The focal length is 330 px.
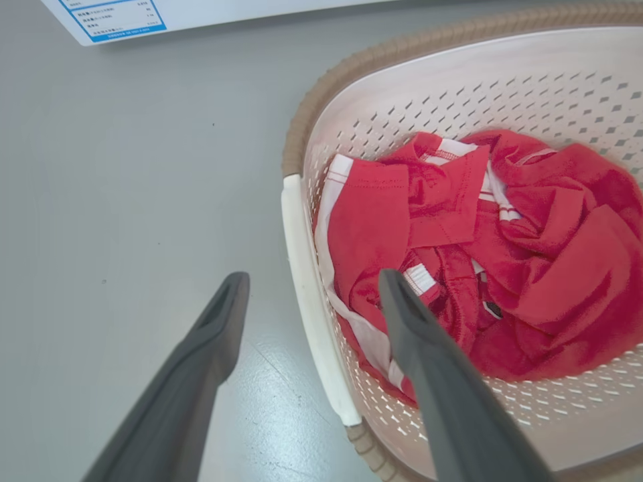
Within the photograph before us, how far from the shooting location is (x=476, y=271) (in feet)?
0.80

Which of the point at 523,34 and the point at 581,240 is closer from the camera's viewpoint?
the point at 523,34

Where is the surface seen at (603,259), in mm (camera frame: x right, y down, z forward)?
(193, 12, 216)

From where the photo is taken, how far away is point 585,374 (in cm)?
20.7

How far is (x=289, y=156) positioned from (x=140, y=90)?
0.19m

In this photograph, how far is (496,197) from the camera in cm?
25.9

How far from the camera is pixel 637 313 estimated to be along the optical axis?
0.21 metres

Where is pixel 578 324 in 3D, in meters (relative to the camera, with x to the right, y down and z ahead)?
(0.175, 0.057, 0.215)

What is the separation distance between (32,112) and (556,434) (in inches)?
15.89

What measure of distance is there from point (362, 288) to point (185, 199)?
148 millimetres

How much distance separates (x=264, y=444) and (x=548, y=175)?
30.6 cm

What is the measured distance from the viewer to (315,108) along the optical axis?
141 millimetres

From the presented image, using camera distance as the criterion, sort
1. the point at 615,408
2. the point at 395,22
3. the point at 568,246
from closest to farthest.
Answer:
the point at 615,408 < the point at 568,246 < the point at 395,22

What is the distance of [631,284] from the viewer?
220 mm

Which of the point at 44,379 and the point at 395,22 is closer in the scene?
the point at 44,379

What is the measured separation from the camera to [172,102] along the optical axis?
25.2cm

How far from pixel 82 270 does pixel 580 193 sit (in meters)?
0.36

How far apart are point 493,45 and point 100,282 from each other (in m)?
0.30

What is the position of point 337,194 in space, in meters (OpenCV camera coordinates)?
(0.010, -0.029, 0.208)

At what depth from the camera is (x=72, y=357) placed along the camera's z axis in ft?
0.74

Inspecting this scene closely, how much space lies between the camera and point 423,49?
165 millimetres

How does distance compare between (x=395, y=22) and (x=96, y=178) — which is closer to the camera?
(x=96, y=178)

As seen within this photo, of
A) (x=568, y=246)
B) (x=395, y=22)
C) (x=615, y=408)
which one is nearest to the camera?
(x=615, y=408)
